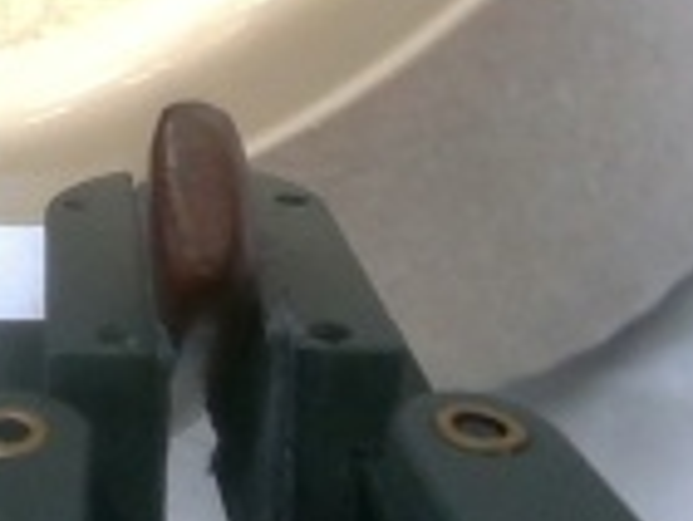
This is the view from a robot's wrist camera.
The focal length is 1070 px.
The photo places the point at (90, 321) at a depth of 8.1 centimeters.
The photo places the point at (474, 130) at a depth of 19.0 centimeters.
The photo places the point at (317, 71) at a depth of 16.0 centimeters.
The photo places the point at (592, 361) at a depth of 27.1 centimeters.
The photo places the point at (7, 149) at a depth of 17.0 centimeters.
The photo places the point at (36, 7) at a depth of 20.4 centimeters.
